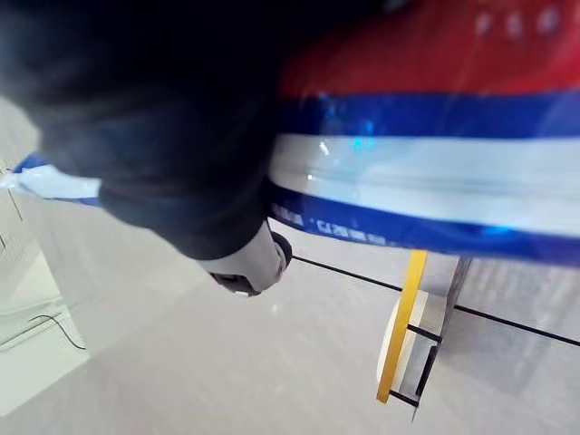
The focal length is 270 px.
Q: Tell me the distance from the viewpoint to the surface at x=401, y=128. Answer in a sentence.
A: From the lens, the surface at x=401, y=128 is about 5.6 cm away.
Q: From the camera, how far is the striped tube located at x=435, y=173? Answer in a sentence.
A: The z-distance from the camera to the striped tube located at x=435, y=173 is 5.6 cm.
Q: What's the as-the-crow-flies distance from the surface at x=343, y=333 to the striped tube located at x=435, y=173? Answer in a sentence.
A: The actual distance between the surface at x=343, y=333 and the striped tube located at x=435, y=173 is close to 45.5 cm.
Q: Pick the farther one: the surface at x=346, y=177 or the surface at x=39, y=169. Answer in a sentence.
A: Seen from the camera, of the surface at x=346, y=177 and the surface at x=39, y=169 the further one is the surface at x=39, y=169.
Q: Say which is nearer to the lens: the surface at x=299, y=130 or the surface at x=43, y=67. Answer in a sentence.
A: Depth-wise, of the surface at x=299, y=130 and the surface at x=43, y=67, the nearer is the surface at x=43, y=67.
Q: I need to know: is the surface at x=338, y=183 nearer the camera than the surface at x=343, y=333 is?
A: yes
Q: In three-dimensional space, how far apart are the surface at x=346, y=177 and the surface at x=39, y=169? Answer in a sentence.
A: Going straight from the surface at x=346, y=177 to the surface at x=39, y=169 covers 12.7 cm.
